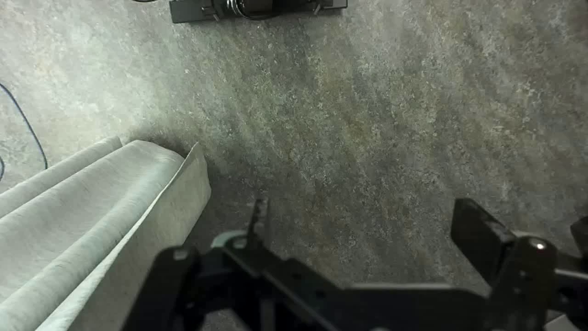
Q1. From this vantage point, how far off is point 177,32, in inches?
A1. Around 51.1 inches.

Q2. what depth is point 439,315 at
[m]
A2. Depth: 0.085 meters.

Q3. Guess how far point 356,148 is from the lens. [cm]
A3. About 146.9 centimeters from the camera.

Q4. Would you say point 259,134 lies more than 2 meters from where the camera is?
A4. No.

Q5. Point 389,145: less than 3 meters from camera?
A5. Yes.

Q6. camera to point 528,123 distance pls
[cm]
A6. Looks like 149.5 centimeters.

